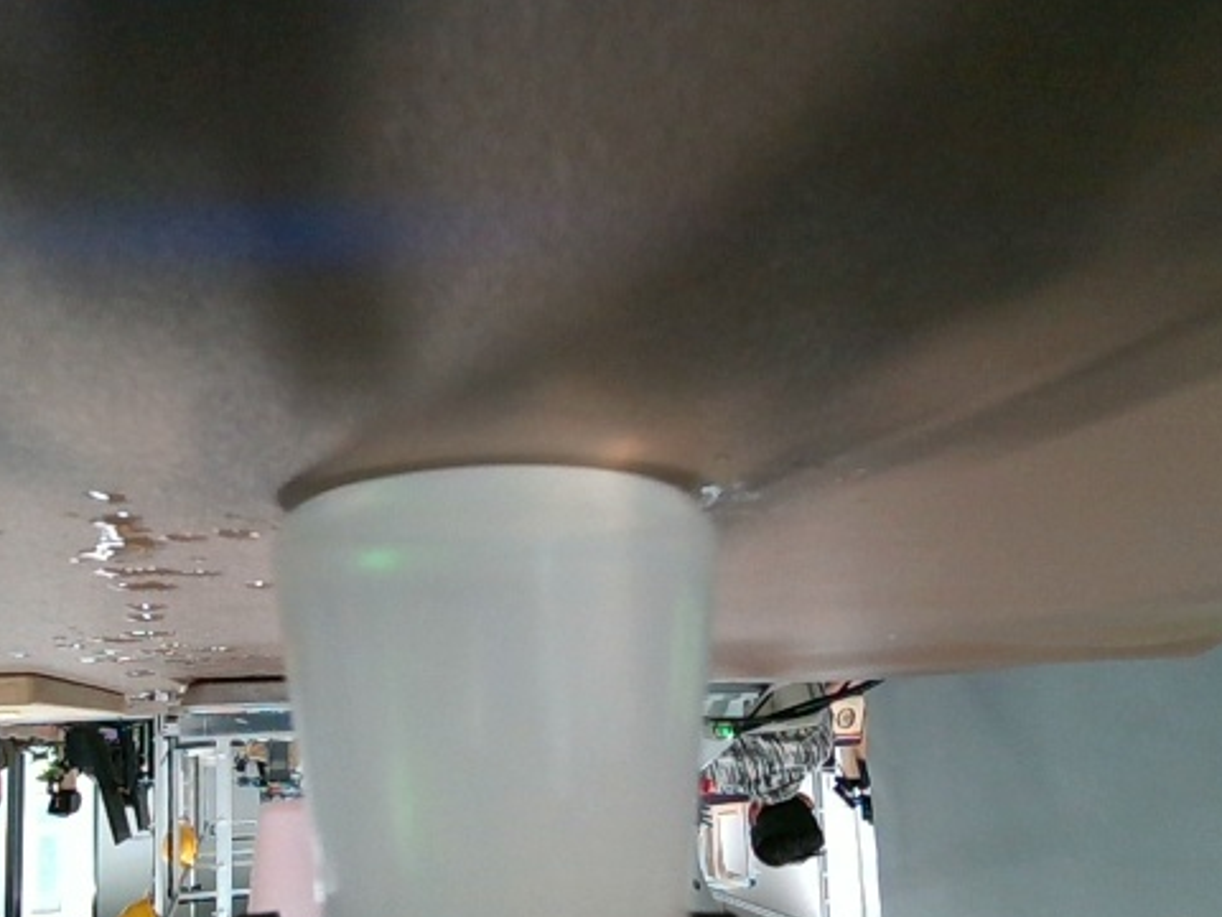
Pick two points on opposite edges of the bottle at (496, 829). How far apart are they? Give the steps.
Real span ≈ 5.5 cm
Edges: (316, 829), (693, 829)
Apparent span = 693 − 316 = 377 px
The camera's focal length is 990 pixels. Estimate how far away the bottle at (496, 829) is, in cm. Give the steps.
Distance from the camera = focal length × real span ÷ apparent span = 990 × 5.5 ÷ 377 = 14.4 cm
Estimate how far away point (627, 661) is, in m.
0.13
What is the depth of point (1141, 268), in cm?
7.9
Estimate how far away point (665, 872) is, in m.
0.14
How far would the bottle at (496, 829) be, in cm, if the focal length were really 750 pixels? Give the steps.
Distance from the camera = focal length × real span ÷ apparent span = 750 × 5.5 ÷ 377 = 10.9 cm
